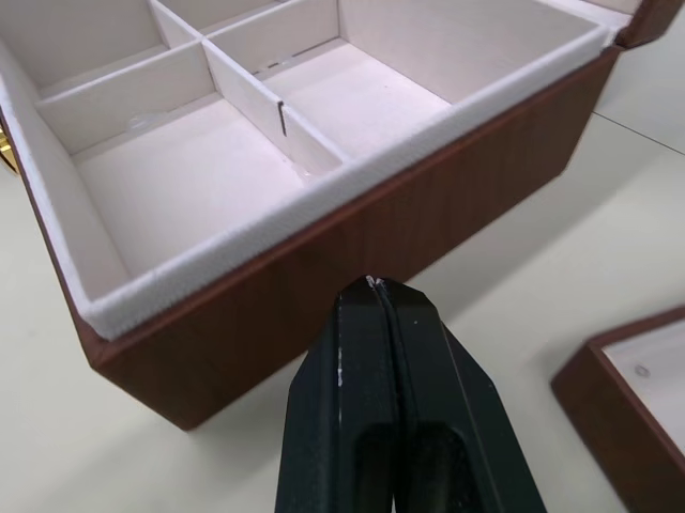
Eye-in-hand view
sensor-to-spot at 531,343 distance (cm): 13.3
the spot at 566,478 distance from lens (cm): 11.0
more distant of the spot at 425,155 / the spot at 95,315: spot at 425,155
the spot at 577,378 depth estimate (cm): 10.9
